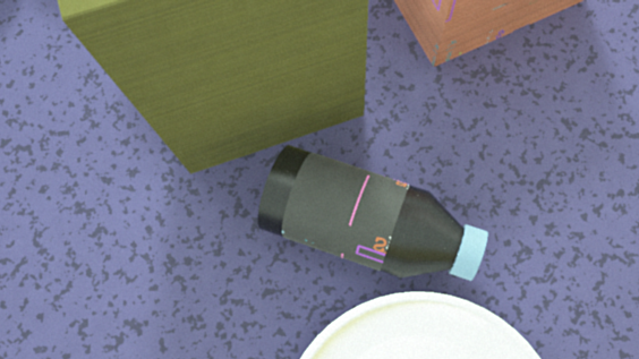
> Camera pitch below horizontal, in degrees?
71
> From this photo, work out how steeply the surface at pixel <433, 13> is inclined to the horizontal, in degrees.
90
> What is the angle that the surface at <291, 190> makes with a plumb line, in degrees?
77
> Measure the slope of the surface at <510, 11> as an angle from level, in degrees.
90
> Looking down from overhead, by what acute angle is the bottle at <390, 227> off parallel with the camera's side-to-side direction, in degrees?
20
